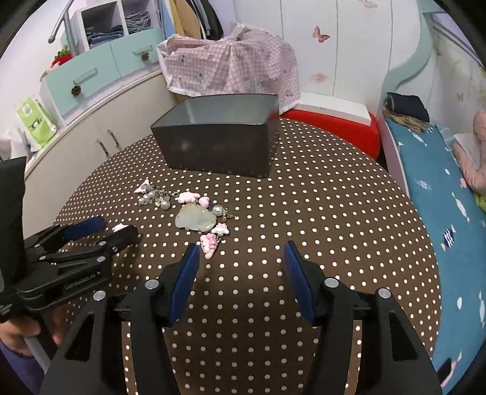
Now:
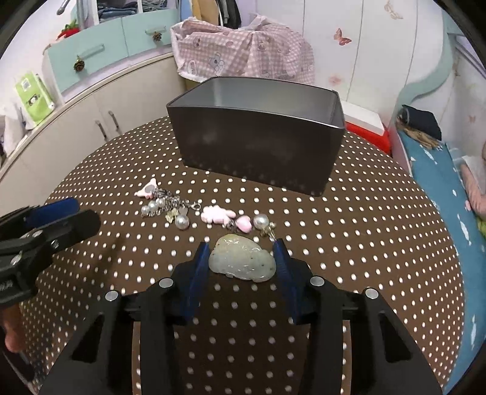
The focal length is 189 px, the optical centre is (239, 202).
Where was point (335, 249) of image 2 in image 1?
[274, 214]
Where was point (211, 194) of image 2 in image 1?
[186, 185]
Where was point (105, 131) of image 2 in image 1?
[106, 148]
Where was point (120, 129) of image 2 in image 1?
[120, 145]
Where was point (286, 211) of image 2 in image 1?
[237, 191]
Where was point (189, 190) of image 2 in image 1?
[171, 184]
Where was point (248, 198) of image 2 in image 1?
[211, 185]
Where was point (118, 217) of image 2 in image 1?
[123, 209]
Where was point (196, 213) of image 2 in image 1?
[176, 198]
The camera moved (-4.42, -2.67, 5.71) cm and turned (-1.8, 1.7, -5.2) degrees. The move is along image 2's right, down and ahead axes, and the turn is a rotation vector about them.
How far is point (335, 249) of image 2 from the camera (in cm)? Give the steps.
Same point in image 1: (274, 214)
Lens distortion: too large to triangulate
Estimated depth ≈ 12.5 cm
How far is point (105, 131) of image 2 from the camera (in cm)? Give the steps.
Same point in image 1: (106, 148)
Lens distortion: too large to triangulate
Estimated depth ≈ 60.4 cm
